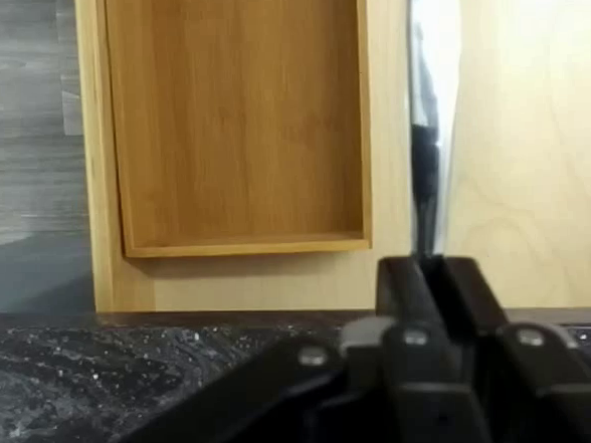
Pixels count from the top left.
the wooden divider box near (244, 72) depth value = 19.3 in.
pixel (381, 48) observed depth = 19.2 in.
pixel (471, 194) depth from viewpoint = 19.5 in.
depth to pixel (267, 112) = 19.3 in.
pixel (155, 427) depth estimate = 4.0 in.
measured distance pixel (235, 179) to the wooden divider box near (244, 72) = 2.8 in.
